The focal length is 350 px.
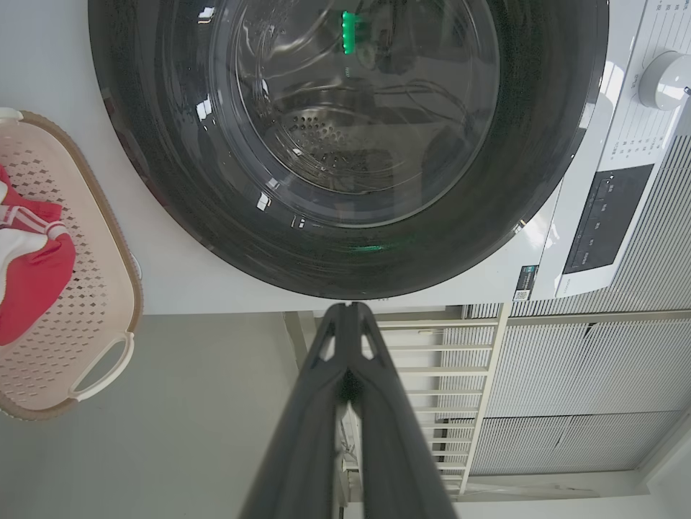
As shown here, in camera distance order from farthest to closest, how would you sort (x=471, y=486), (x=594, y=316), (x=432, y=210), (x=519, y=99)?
1. (x=471, y=486)
2. (x=594, y=316)
3. (x=432, y=210)
4. (x=519, y=99)

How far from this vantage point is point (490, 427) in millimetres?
2317

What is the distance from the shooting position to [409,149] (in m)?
0.411

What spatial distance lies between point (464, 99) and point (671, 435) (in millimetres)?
3004

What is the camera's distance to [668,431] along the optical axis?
212.6cm

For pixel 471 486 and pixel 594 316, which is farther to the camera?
pixel 471 486

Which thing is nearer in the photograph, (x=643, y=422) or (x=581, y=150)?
(x=581, y=150)

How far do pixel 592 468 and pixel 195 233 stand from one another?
129.49 inches

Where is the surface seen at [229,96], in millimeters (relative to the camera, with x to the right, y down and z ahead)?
(-131, -185, 410)

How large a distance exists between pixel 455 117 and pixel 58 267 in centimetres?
46.2

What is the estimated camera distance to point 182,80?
14.23 inches

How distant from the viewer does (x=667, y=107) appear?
1.149 ft

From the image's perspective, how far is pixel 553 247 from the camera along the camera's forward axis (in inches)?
18.22

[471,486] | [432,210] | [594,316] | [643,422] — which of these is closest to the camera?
[432,210]

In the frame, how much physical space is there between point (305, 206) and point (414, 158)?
14.9cm

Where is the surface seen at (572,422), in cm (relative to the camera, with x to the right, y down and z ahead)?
(151.8, 108.9, 218.7)

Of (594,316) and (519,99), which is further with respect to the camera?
(594,316)

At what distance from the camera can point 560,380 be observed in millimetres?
1998

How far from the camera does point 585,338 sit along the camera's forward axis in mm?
1813

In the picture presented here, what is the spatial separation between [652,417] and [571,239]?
256.7cm

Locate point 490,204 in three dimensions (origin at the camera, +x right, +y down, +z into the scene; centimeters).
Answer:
(16.7, -6.2, 39.7)

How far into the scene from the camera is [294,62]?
0.395 meters

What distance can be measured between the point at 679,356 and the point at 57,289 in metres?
2.637
